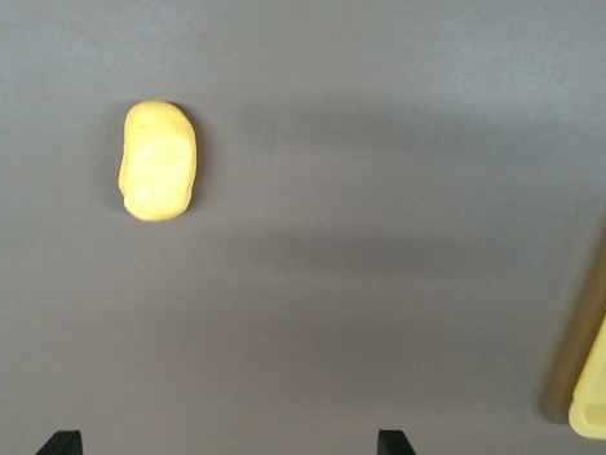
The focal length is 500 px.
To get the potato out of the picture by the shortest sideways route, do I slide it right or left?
left
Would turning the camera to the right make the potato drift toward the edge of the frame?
yes
